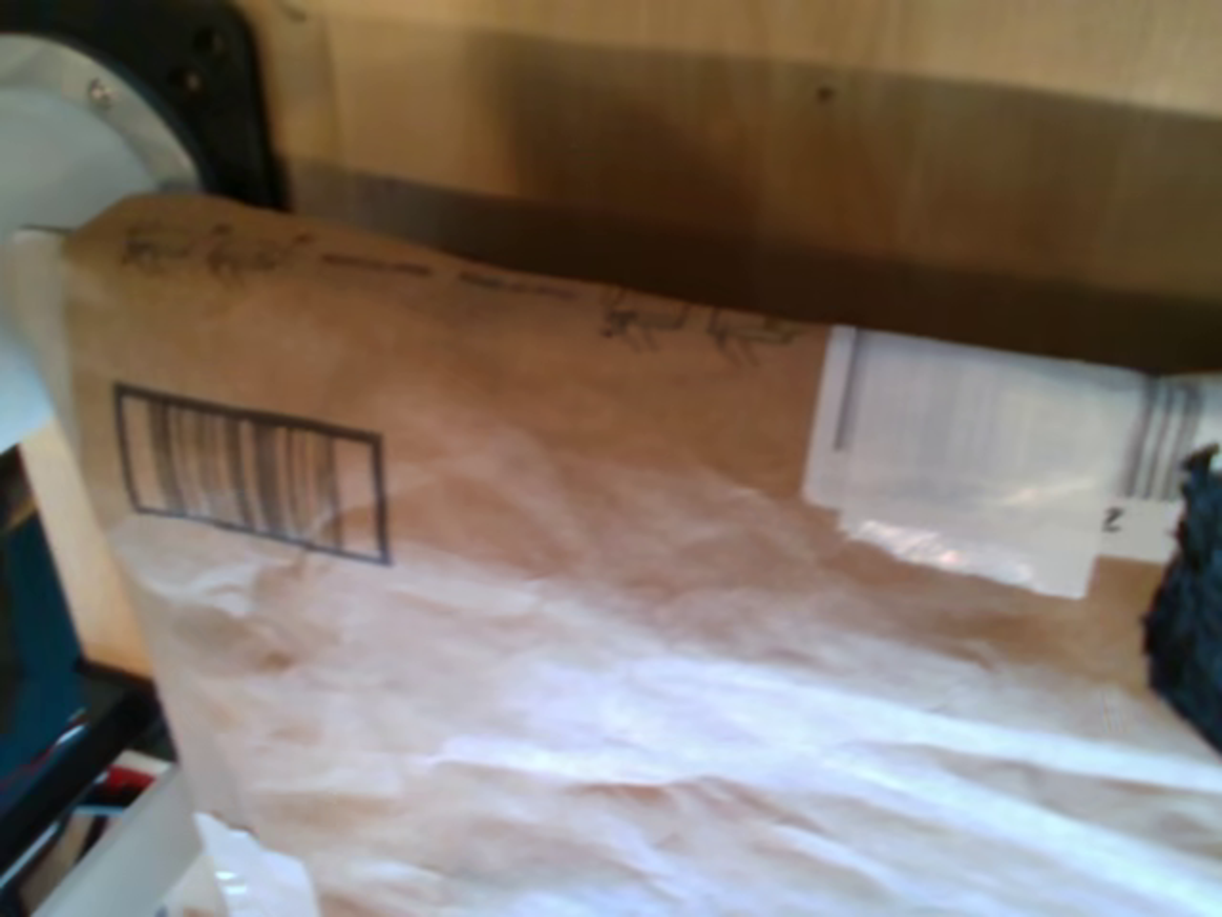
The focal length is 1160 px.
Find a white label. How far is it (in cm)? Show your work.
Location: (974, 461)
Edges: (996, 580), (1025, 356)
Size in the image = sqrt((1025 - 996)^2 + (580 - 356)^2) = 226 px
Actual size ≈ 4.5 cm
Depth = focal length * actual size / size in the image = 1160 * 4.5 / 226 = 23.1 cm
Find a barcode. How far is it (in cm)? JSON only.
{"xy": [251, 472], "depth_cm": 28.4}
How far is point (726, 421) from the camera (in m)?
0.24
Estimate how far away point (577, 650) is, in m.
0.28
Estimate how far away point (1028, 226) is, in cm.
29.1
